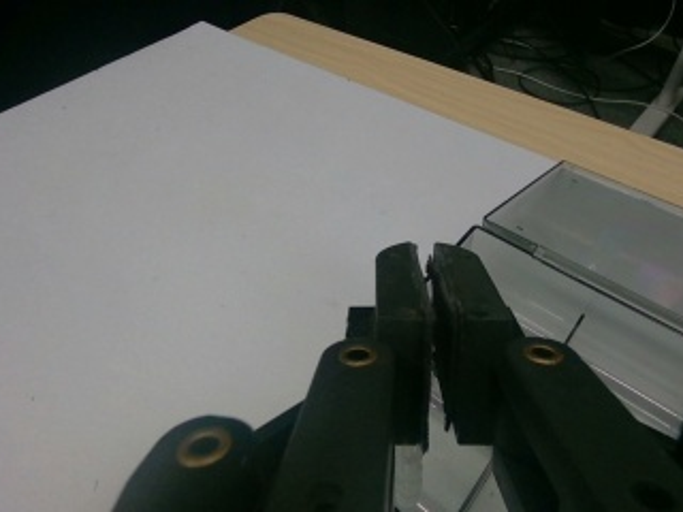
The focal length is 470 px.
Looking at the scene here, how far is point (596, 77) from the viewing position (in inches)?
59.87

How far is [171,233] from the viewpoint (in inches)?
11.78

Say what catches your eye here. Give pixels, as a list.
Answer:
- clear compartment box (669, 278)

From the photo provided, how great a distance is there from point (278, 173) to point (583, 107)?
143.2 cm

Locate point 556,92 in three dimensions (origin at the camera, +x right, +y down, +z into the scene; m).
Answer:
(0.720, -0.549, 1.492)

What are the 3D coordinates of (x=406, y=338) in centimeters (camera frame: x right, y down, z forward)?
(1.1, 1.4, 7.6)

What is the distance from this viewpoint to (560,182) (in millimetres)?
284

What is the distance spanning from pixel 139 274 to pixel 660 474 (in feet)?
0.913

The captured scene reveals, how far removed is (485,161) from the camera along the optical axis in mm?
318

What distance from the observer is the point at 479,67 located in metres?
1.629

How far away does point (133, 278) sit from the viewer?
0.912 feet

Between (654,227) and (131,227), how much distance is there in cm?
32.2

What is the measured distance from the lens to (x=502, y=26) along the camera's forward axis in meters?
1.739

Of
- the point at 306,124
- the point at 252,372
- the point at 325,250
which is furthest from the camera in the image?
the point at 306,124

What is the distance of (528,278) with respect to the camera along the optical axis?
0.216 m

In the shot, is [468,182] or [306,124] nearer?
[468,182]

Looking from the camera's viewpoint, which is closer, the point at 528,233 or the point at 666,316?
the point at 666,316

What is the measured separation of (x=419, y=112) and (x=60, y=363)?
0.288 metres
